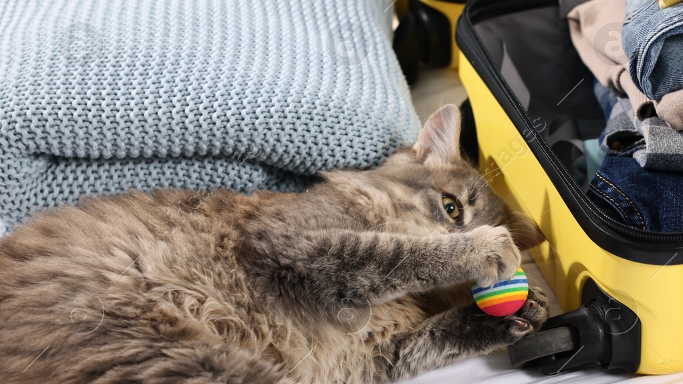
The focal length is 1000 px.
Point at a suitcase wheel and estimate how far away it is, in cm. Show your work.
Location: (584, 337)
Endpoints: (508, 356), (640, 324)
Apparent size = sqrt((640 - 508)^2 + (356 - 324)^2) = 136 px
Real size: about 9.2 cm
Distance = focal length * real size / apparent size = 1000 * 9.2 / 136 = 67.6 cm
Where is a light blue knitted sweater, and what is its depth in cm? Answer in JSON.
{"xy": [170, 62], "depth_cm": 74.0}
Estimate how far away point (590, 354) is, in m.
0.679
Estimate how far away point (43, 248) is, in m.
0.647
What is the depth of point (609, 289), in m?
0.672
